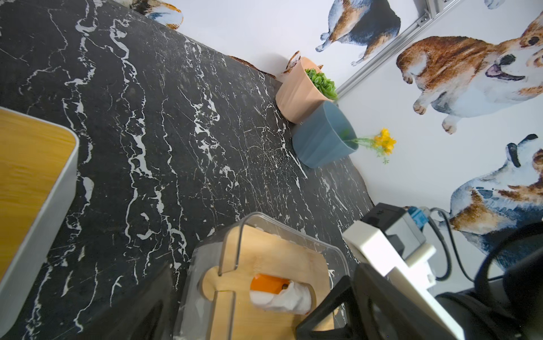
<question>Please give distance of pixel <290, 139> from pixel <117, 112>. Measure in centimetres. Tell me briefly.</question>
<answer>Straight-line distance, pixel <290, 139> to pixel <117, 112>: 37.4 centimeters.</answer>
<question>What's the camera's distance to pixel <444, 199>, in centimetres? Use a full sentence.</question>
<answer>In this image, the depth of pixel <444, 199> is roughly 58.4 centimeters.</answer>
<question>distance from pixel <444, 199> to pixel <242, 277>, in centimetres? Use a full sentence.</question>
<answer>Measured point to point, pixel <444, 199> and pixel <242, 277> are 69.8 centimeters apart.</answer>
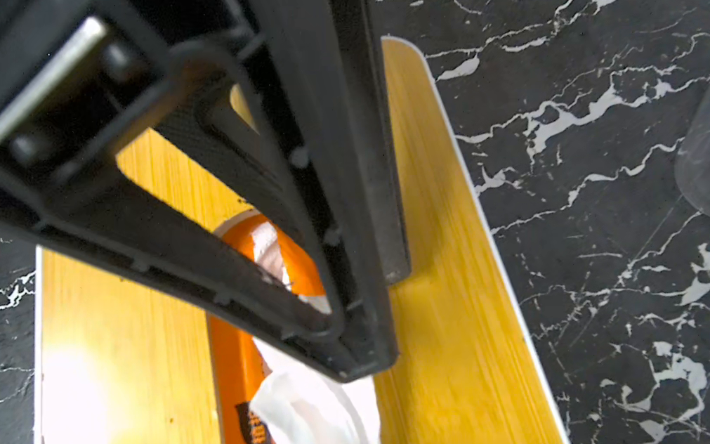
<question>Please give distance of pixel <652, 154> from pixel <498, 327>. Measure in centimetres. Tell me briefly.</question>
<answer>Straight-line distance, pixel <652, 154> to pixel <498, 327>: 18.1 centimeters.</answer>
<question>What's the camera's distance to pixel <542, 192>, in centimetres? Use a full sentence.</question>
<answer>In this image, the depth of pixel <542, 192> is roughly 24.4 centimeters.</answer>
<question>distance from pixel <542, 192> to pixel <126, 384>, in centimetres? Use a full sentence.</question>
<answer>Measured point to point, pixel <542, 192> and pixel <126, 384> are 20.5 centimeters apart.</answer>
